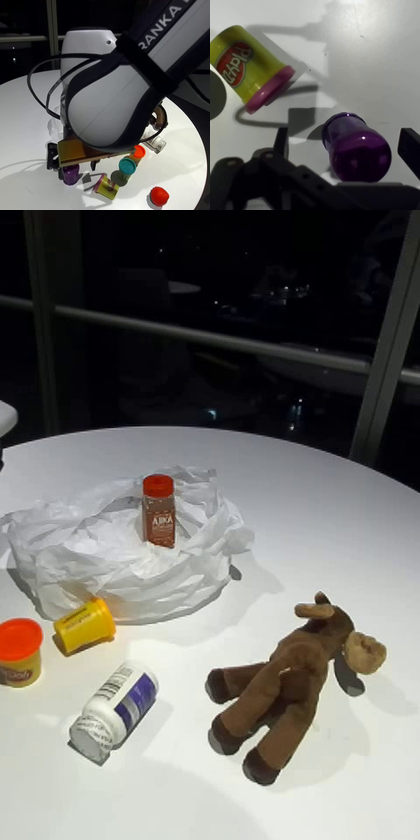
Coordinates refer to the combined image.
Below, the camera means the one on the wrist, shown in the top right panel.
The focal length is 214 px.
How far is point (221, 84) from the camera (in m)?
0.19
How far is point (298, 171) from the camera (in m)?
0.09
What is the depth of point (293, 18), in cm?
18.5
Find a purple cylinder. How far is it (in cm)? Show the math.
Pixel: (359, 154)
Opposite edges: (329, 157), (384, 138)
Apparent span = sqrt((384 - 329)**2 + (157 - 138)**2) = 58 px
Physical span ~ 3.9 cm
Depth = focal length * physical span / apparent span = 214 * 3.9 / 58 = 14.4 cm
